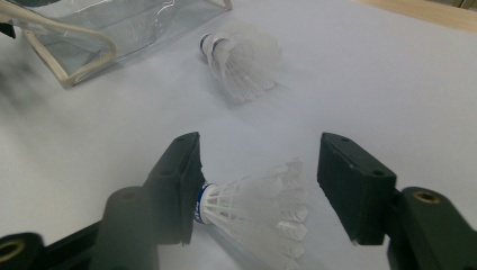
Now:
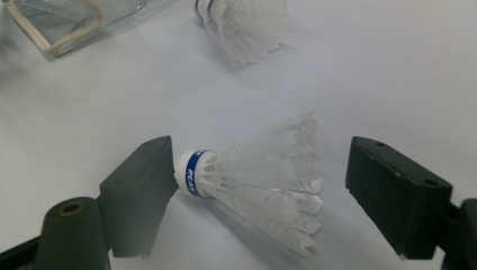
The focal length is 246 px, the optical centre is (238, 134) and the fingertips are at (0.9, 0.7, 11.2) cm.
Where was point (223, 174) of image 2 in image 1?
[225, 206]
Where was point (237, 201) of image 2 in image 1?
[235, 230]
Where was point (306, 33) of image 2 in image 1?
[298, 74]
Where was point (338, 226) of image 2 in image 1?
[318, 252]
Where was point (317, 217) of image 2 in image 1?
[302, 243]
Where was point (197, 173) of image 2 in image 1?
[202, 204]
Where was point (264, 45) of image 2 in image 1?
[261, 84]
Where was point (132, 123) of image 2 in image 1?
[141, 152]
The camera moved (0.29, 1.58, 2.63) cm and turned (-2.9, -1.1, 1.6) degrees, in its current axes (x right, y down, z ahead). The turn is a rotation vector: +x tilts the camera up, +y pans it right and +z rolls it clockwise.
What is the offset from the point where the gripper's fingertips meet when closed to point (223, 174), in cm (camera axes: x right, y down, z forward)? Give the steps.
Match in image 1: (225, 206)
Lens distortion: small
With the camera's turn undone = (225, 206) rotated by (2.9, 1.1, -1.6) degrees = (232, 193)
Shift in y = 193 - 174 = 19 px
Pixels from centre = 193 - 134 = 59 px
Depth = (focal length * move down - pixels from centre * move ahead) / shift = (246 * 1.58 - 59 * 2.63) / 19 = (388.68 - 155.17) / 19 = 233.51 / 19 = 12.3 cm
Right of the camera = (x - centre x) * depth / focal length = (223 - 238) * 12.3 / 246 = -0.8 cm
Down from the camera = (y - centre y) * depth / focal length = (174 - 134) * 12.3 / 246 = 2.0 cm
Offset = (right, down, depth) - fingertips = (-0.8, 2.0, 12.3) - (0.9, 0.7, 11.2) = (-1.7, 1.3, 1.1) cm
If I closed now, would that point be between the fingertips? maybe
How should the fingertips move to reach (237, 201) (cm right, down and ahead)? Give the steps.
Match in image 1: (235, 230)
Lens distortion: small
With the camera's turn undone = (235, 230) rotated by (2.9, 1.1, -1.6) degrees = (242, 216)
Shift in y = 216 - 201 = 15 px
Pixels from centre = 216 - 134 = 82 px
Depth = (focal length * move down - pixels from centre * move ahead) / shift = (246 * 1.58 - 82 * 2.63) / 15 = (388.68 - 215.66) / 15 = 173.02 / 15 = 11.5 cm
Right of the camera = (x - centre x) * depth / focal length = (237 - 238) * 11.5 / 246 = 0.0 cm
Down from the camera = (y - centre y) * depth / focal length = (201 - 134) * 11.5 / 246 = 3.1 cm
Offset = (right, down, depth) - fingertips = (0.0, 3.1, 11.5) - (0.9, 0.7, 11.2) = (-0.9, 2.4, 0.3) cm
If I closed now, would that point be between the fingertips? no
